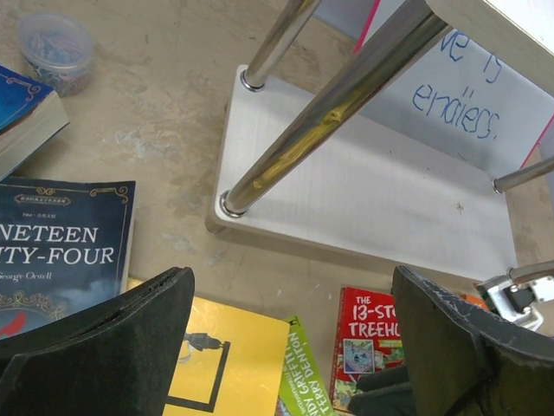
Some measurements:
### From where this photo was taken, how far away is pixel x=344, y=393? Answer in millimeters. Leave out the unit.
413

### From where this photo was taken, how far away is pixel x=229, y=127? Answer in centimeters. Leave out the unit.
40.9

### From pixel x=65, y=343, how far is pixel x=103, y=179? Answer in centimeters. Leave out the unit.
35.2

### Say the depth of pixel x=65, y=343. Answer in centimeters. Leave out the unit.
7.7

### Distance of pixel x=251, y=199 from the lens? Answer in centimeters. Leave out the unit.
34.4

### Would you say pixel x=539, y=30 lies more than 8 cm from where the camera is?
Yes

